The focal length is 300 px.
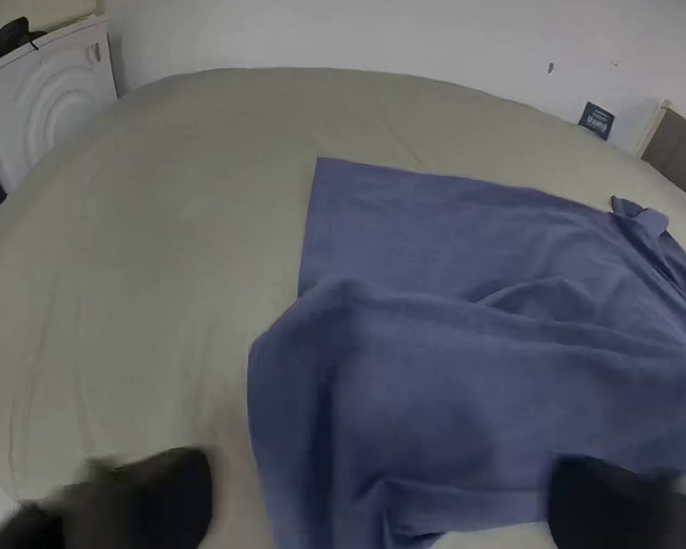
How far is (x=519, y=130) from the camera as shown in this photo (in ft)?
1.797

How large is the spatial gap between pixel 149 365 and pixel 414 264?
0.201 meters

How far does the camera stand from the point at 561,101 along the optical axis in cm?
85.3

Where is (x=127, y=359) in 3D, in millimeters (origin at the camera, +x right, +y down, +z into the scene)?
(-151, 51, 168)

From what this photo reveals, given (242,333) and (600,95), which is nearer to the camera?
(242,333)

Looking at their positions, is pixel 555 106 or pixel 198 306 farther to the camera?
pixel 555 106

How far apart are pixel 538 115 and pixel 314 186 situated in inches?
36.40

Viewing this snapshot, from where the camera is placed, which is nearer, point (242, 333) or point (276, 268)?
point (242, 333)

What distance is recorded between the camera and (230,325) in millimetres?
188

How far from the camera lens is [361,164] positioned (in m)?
0.332

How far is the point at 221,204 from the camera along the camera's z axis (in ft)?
0.905

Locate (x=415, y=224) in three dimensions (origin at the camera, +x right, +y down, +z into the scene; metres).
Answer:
(0.064, -0.046, 0.262)

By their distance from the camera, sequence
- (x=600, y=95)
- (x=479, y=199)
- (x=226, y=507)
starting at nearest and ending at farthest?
1. (x=226, y=507)
2. (x=479, y=199)
3. (x=600, y=95)

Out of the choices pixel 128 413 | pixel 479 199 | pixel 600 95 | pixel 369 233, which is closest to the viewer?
pixel 128 413

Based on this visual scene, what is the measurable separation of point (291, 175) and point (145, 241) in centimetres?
16.1

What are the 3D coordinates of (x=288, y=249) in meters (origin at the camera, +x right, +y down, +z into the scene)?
(-0.043, -0.020, 0.235)

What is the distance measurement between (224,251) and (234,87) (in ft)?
2.072

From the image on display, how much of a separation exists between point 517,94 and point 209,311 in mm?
1231

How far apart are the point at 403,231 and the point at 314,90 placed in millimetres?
511

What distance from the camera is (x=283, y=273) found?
217 mm

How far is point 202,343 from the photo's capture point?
179 millimetres

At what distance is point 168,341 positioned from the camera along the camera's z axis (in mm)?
179

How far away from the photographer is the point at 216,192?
29.0cm
